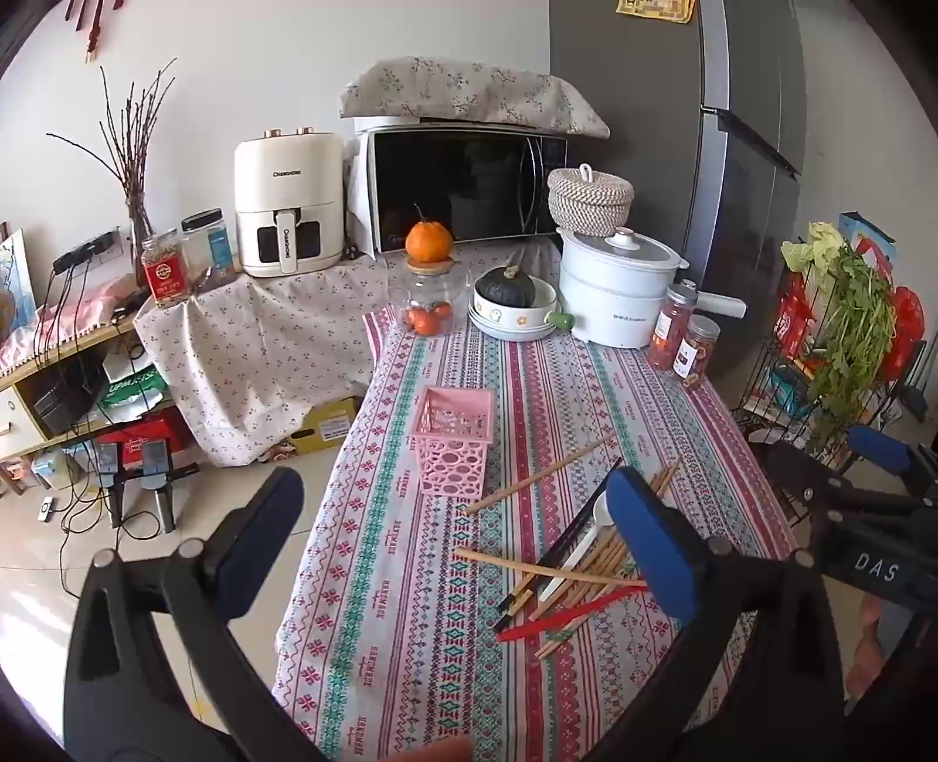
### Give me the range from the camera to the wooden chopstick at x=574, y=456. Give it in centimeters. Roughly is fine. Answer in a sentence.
The depth of the wooden chopstick at x=574, y=456 is 42 cm.

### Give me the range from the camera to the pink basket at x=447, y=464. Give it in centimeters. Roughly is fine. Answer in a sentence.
The depth of the pink basket at x=447, y=464 is 35 cm.

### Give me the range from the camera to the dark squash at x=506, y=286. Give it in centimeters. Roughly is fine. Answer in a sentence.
The depth of the dark squash at x=506, y=286 is 60 cm.

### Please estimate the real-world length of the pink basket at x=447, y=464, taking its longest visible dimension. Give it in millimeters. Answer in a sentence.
In real life, the pink basket at x=447, y=464 is about 119 mm long.

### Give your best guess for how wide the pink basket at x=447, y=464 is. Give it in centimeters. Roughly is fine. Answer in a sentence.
To fit around the pink basket at x=447, y=464, the fingers should spread 7 cm.

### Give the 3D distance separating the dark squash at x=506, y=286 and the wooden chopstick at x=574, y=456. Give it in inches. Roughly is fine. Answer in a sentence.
The real-world distance between the dark squash at x=506, y=286 and the wooden chopstick at x=574, y=456 is approximately 12 in.

